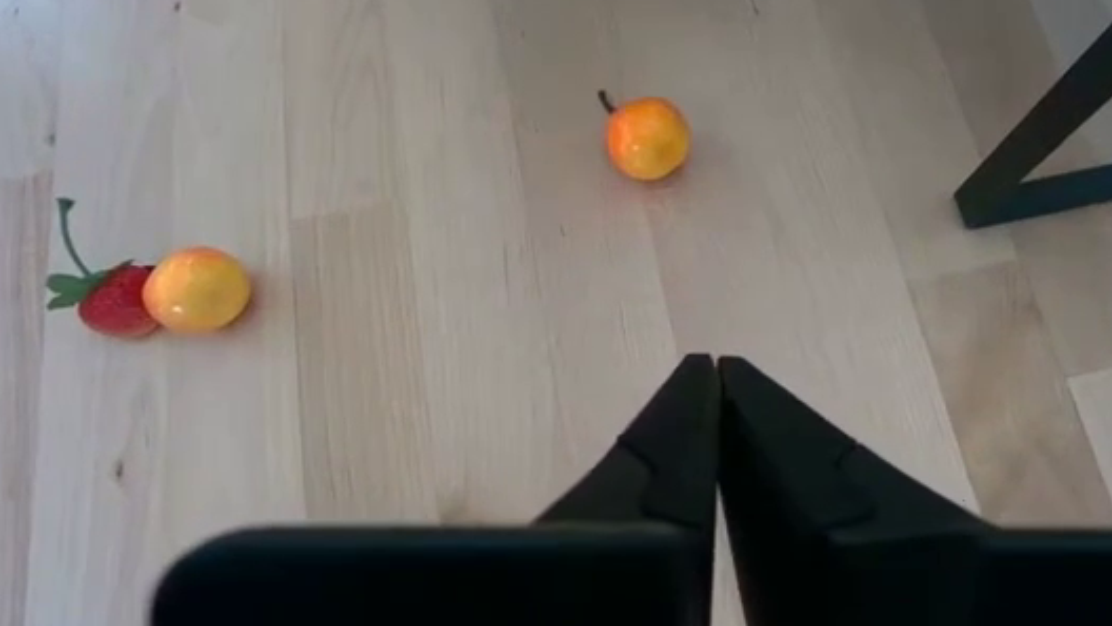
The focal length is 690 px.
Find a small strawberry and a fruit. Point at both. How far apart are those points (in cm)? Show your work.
Small strawberry: pixel (104, 291), depth ≈ 24.5 cm
Fruit: pixel (199, 285), depth ≈ 23.9 cm
Offset in the image plane ≈ 3.9 cm
Depth offset = 24.5 - 23.9 = 0.6 cm
Straight-line distance = sqrt(offset in the image plane^2 + depth offset^2) = sqrt(3.9^2 + 0.6^2) = 3.9 cm
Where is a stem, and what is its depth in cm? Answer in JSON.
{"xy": [62, 201], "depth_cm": 27.3}
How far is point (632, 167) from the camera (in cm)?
26.2
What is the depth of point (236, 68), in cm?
29.3
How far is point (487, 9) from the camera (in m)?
0.303
